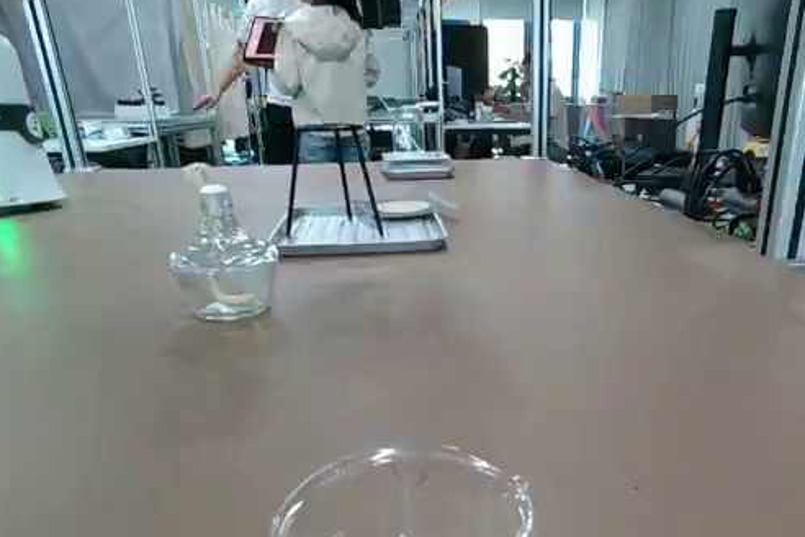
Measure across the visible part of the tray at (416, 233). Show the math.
Actual span ≈ 20.1 cm
Edge pixels: (275, 231), (443, 227)
Span in pixels = √((443 − 275)² + (231 − 227)²) = 168 px
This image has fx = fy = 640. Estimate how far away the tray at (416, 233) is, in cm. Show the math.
Distance = focal length × actual span / span in pixels = 640 × 20.1 / 168 = 76.6 cm
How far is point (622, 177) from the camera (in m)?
1.296
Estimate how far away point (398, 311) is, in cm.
50.8
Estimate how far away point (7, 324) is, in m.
0.479
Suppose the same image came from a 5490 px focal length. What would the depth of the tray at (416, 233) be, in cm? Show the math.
Distance = focal length × actual span / span in pixels = 5490 × 20.1 / 168 = 656.8 cm
